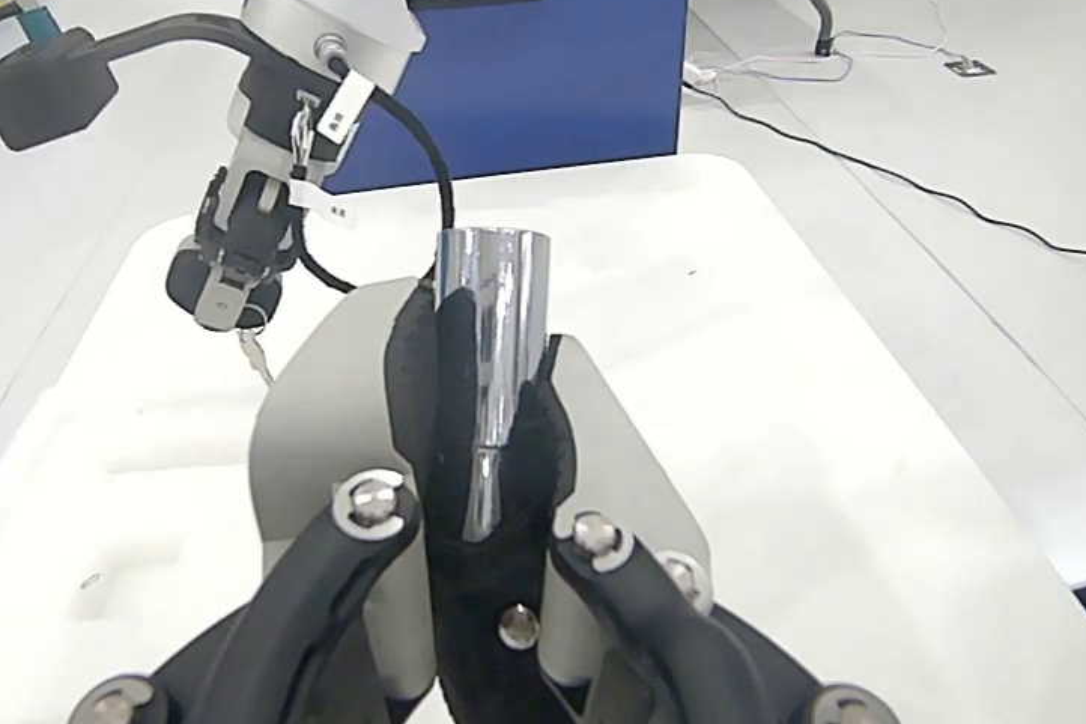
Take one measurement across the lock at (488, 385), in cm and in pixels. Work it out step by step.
Physical size ≈ 5.2 cm
Endpoints: (483, 537), (494, 228)
Apparent size = √((494 − 483)² + (537 − 228)²) = 309 px
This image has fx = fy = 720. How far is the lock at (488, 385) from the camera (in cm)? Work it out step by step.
Depth = focal length × physical size ÷ apparent size = 720 × 5.2 ÷ 309 = 12.1 cm
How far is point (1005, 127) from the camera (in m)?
1.978
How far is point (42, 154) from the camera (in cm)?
239.7
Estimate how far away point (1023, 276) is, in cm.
149.4
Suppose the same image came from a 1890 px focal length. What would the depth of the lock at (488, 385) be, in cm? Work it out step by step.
Depth = focal length × physical size ÷ apparent size = 1890 × 5.2 ÷ 309 = 31.8 cm
